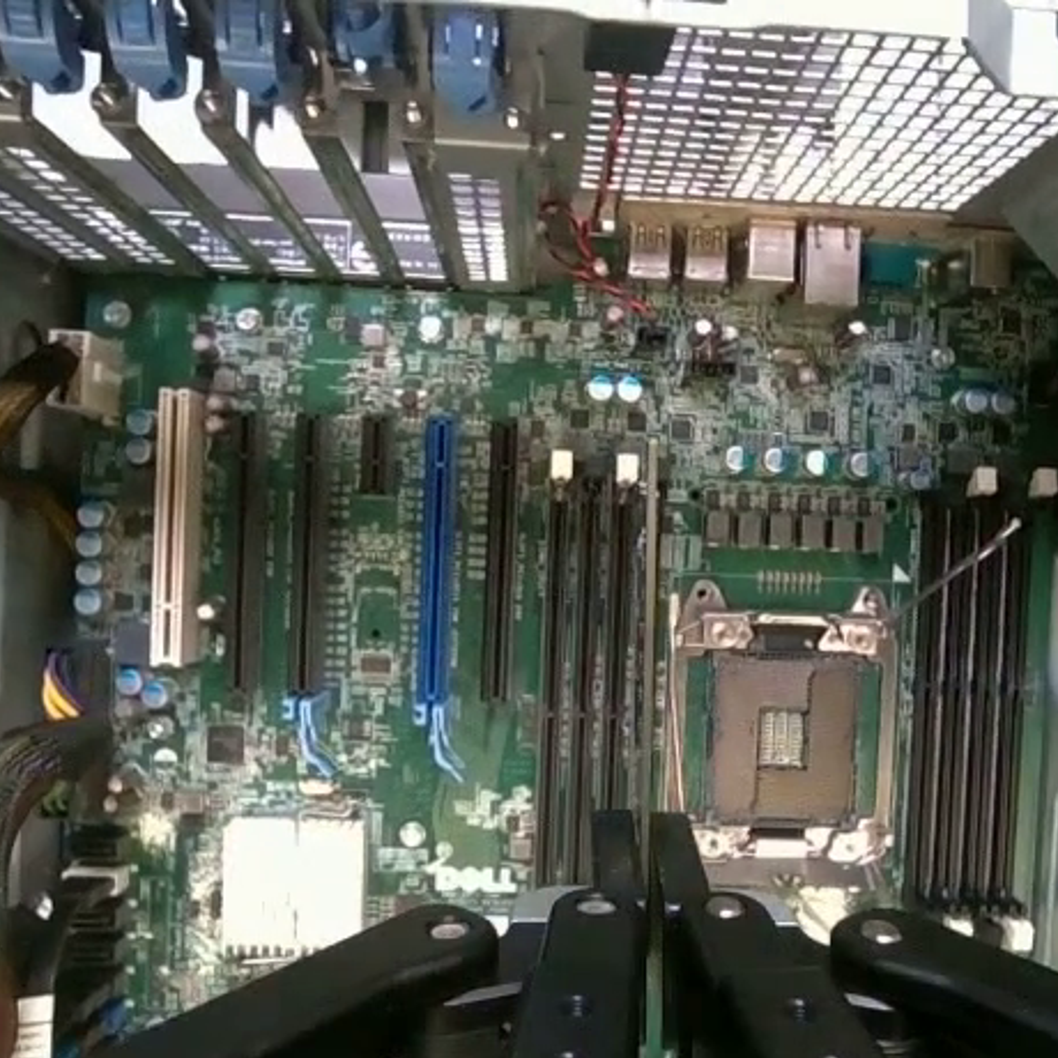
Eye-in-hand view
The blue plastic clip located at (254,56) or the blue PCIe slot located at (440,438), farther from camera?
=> the blue PCIe slot
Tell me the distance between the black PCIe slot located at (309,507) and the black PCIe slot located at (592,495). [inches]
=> 3.6 inches
